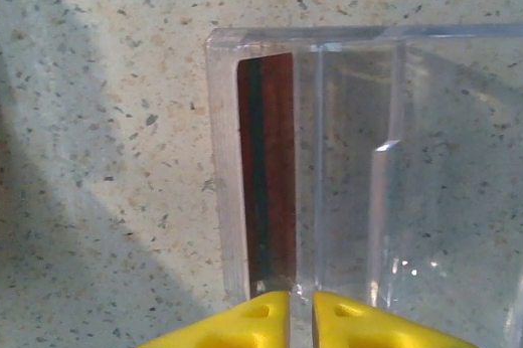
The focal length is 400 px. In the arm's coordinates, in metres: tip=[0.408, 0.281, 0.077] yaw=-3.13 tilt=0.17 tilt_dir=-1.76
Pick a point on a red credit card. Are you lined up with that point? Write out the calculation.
Red credit card: pixel (266, 169)
Going straight down, the gripper lands at: (294, 210)
Gap right in the image: about -0.010 m
Gap up in the image: about 0.018 m
Image right, in the arm's axes = (cos(yaw), sin(yaw)) = (cos(-3.13), sin(-3.13)) = (-1.000, -0.012)
Image up, in the arm's axes = (-sin(yaw), cos(yaw)) = (0.012, -1.000)
Move = gap right * image right + gap up * image up = -0.010 * (-1.000, -0.012) + 0.018 * (0.012, -1.000) = (0.010, -0.018) m
Target = tip + move = (0.408, 0.281) + (0.010, -0.018) = (0.418, 0.263) m
Distance to move = sqrt(0.010^2 + (-0.018)^2) = 0.021 m
Lined up (within 0.02 m)? 0.021 >= 0.02, so no
